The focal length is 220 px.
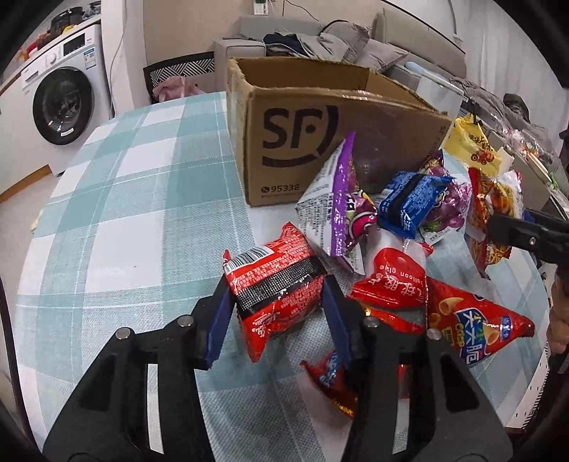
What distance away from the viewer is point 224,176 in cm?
29.1

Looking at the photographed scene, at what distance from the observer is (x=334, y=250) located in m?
0.148

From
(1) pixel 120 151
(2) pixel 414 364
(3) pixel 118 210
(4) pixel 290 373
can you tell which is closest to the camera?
(2) pixel 414 364

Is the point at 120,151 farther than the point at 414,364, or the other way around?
the point at 120,151

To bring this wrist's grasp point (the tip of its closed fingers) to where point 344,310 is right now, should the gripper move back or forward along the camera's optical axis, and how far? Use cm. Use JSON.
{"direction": "back", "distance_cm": 4.1}

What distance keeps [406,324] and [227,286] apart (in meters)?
0.158

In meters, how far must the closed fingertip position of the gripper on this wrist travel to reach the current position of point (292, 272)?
0.014

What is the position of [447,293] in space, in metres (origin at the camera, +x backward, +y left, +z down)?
(-0.144, -0.150, 0.060)

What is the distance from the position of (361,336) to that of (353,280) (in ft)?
0.421

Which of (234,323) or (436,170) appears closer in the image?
(234,323)

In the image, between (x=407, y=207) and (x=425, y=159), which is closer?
(x=407, y=207)

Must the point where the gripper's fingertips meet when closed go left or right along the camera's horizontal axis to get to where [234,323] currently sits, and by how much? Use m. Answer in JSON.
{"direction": "left", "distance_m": 0.036}

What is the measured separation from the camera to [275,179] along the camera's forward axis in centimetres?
23.0

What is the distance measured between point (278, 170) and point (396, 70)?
7.233 ft

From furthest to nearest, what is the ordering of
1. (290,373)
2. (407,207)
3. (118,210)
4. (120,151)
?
(120,151) > (118,210) > (407,207) > (290,373)

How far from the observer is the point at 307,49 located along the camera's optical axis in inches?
50.11

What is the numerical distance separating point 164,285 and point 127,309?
1.86 inches

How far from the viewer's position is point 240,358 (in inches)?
5.94

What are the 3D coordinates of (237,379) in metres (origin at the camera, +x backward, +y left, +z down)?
(-0.139, 0.032, 0.120)

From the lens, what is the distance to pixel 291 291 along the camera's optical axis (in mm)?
115

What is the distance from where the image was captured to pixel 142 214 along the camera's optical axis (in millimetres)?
237

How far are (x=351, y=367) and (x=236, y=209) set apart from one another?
0.707 ft

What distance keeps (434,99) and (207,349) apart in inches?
34.02

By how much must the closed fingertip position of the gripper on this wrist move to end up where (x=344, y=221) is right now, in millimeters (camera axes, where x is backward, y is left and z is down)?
(-26, -49, -38)

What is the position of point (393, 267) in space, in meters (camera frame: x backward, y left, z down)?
(-0.171, -0.102, 0.036)

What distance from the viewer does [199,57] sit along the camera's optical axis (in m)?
1.452

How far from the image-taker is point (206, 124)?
394 mm
